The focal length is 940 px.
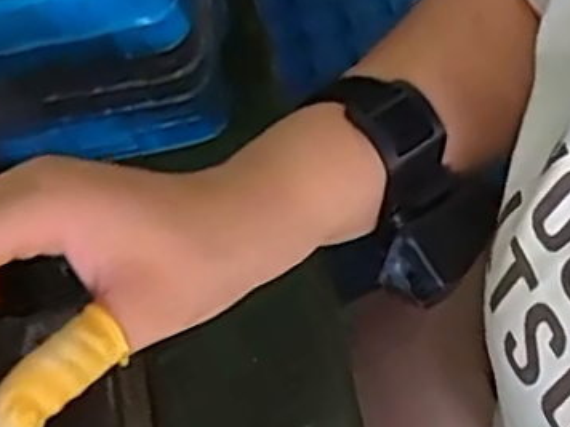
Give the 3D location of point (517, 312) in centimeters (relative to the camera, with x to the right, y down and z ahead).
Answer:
(8.0, 3.4, 31.5)

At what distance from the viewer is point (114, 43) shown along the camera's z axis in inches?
16.22

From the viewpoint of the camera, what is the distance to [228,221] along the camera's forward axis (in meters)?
0.328

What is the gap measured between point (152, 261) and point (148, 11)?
0.129 metres

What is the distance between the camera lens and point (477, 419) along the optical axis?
1.801 ft

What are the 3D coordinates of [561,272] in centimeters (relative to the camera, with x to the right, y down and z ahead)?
(8.9, 1.9, 29.5)

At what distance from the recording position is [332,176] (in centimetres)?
35.9

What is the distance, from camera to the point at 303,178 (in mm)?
354

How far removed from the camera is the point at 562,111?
1.048 ft

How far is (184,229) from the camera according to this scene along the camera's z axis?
316 millimetres

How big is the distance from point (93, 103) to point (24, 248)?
0.481ft

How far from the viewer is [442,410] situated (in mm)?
557

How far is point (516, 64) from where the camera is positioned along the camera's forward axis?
1.365 ft

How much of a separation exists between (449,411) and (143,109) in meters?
0.258

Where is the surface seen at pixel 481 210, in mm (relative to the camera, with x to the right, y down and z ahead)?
(80, -1, 379)
